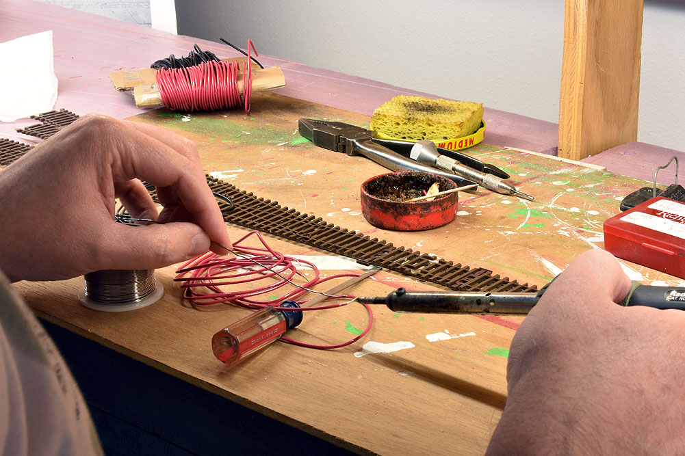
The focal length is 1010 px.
Quick check: width of the soldering iron barrel at x=456, y=302?
1.3cm

How far does the soldering iron barrel at x=456, y=302 extend at its longest?
11.3cm

Roughly how long would you say the yellow sponge at x=426, y=118 is?
10.8cm

which is deeper the yellow sponge at x=426, y=118 or the red stranded wire at x=252, y=272
the yellow sponge

quick check: the soldering iron barrel at x=456, y=302 or the red wire coil roll at x=207, y=85 closer to cam?
the soldering iron barrel

